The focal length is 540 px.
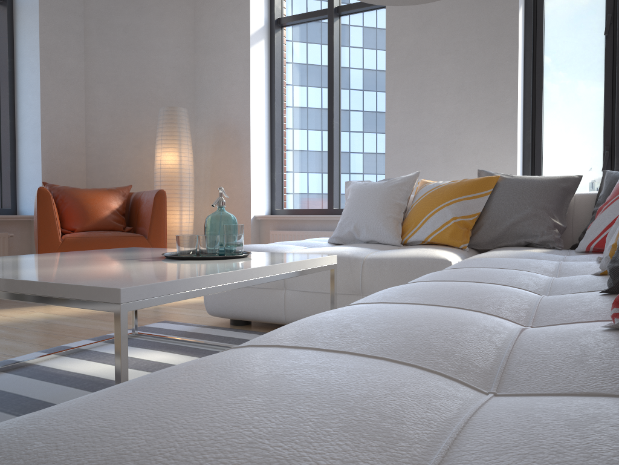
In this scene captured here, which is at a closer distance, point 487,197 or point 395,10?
point 487,197

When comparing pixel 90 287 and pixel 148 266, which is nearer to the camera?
pixel 90 287

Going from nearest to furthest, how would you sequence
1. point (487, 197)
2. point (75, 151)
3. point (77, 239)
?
point (487, 197) → point (77, 239) → point (75, 151)

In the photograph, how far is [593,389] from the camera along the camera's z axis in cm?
57

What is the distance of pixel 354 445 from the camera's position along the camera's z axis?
397 millimetres

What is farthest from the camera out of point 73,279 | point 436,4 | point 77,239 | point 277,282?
point 436,4

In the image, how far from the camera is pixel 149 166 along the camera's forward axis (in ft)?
16.7

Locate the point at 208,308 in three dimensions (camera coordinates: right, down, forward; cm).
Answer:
(-55, 41, 289)

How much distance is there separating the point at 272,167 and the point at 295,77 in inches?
35.5

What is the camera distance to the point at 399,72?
13.9 ft

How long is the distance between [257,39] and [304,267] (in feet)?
12.1

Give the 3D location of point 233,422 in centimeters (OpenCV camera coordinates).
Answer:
(-6, 15, 42)

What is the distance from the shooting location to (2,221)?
14.4 ft

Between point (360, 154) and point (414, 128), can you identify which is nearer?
point (414, 128)

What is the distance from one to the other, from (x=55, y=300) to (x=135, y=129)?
4118 millimetres

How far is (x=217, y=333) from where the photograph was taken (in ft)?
8.74

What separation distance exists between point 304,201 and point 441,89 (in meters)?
1.73

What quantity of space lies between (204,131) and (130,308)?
4.20 m

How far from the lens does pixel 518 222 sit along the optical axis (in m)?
2.74

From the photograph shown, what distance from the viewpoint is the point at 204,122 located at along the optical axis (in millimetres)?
5162

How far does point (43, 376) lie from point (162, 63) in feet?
12.6

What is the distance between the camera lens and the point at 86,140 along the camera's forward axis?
4932 mm

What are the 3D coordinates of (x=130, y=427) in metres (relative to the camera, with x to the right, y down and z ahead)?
(-0.14, 0.15, 0.41)
